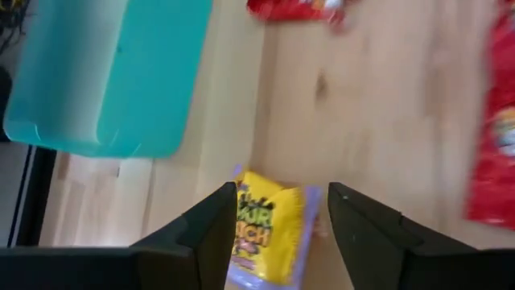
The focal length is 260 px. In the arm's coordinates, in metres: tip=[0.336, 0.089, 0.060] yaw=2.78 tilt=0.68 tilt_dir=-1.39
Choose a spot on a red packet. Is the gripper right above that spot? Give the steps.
Red packet: at (491, 209)
Spot straight below the gripper: (314, 197)
Offset right in the image: about 0.090 m
Offset up in the image: about -0.007 m
Image right, in the arm's axes = (cos(yaw), sin(yaw)) = (cos(2.78), sin(2.78)) = (-0.935, 0.354)
Image up, in the arm's axes = (-sin(yaw), cos(yaw)) = (-0.354, -0.935)
Move = offset right * image right + offset up * image up = 0.090 * (-0.935, 0.354) + (-0.007) * (-0.354, -0.935) = (-0.082, 0.038) m
Goal = tip + move = (0.336, 0.089) + (-0.082, 0.038) = (0.254, 0.127) m
Distance to move = sqrt((-0.082)^2 + 0.038^2) = 0.090 m
Lined up (within 0.02 m)? 0.090 >= 0.02, so no
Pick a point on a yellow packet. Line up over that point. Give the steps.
Yellow packet: at (270, 204)
Spot straight below the gripper: (314, 197)
Offset right in the image: about -0.024 m
Offset up in the image: about -0.004 m
Image right, in the arm's axes = (cos(yaw), sin(yaw)) = (cos(2.78), sin(2.78)) = (-0.935, 0.354)
Image up, in the arm's axes = (-sin(yaw), cos(yaw)) = (-0.354, -0.935)
Move = offset right * image right + offset up * image up = -0.024 * (-0.935, 0.354) + (-0.004) * (-0.354, -0.935) = (0.024, -0.005) m
Goal = tip + move = (0.336, 0.089) + (0.024, -0.005) = (0.360, 0.084) m
Distance to move = sqrt(0.024^2 + (-0.005)^2) = 0.025 m
Already lined up (within 0.02 m)? 0.025 >= 0.02, so no
